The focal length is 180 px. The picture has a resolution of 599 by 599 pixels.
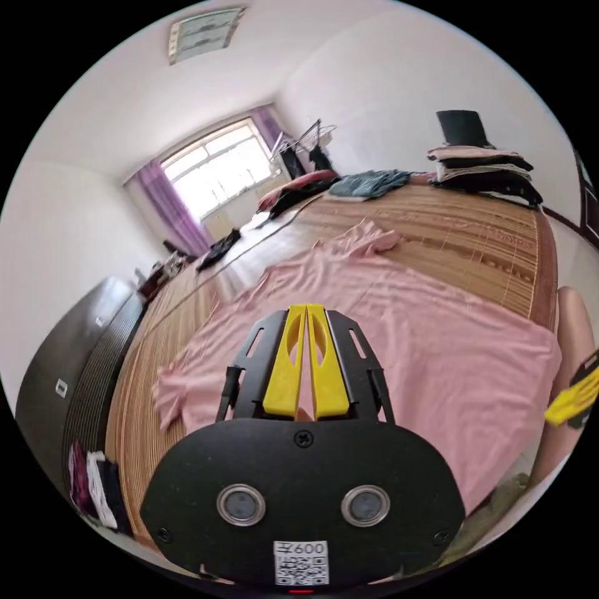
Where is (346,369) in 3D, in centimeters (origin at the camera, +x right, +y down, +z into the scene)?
(2.0, 3.0, 7.8)

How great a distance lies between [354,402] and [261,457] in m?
0.04

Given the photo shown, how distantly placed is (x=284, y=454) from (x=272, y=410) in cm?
2.2

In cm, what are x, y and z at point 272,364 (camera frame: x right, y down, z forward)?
(-1.5, 2.8, 8.1)

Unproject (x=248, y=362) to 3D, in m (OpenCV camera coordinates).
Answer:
(-0.027, 0.027, 0.080)

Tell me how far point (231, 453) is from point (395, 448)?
5.3 cm

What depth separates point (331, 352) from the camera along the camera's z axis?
8.7 cm

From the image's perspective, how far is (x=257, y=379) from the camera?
73mm

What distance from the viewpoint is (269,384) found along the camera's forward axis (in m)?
0.07

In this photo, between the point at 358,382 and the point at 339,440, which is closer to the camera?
the point at 339,440

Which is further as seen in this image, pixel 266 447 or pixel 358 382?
pixel 358 382

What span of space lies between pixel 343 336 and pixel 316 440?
0.06 metres

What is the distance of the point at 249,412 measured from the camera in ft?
0.20

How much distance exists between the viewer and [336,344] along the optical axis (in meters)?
0.09

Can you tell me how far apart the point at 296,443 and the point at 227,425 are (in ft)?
0.08

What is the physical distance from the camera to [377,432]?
4.7 centimetres

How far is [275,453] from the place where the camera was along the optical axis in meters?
0.04

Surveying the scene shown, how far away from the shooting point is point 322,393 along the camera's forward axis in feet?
0.23

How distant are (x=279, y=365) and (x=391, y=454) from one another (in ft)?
0.20

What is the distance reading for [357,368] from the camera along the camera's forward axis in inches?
3.08
